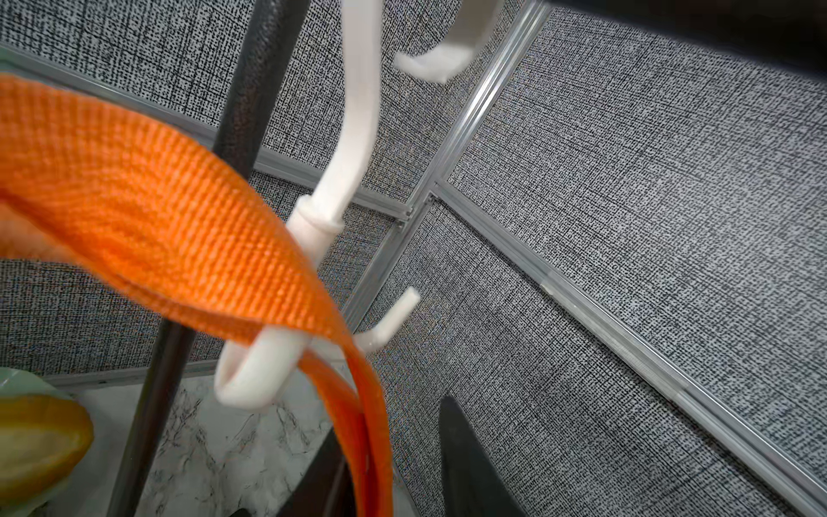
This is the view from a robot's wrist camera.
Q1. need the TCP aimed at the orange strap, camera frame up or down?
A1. up

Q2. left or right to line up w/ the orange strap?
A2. left

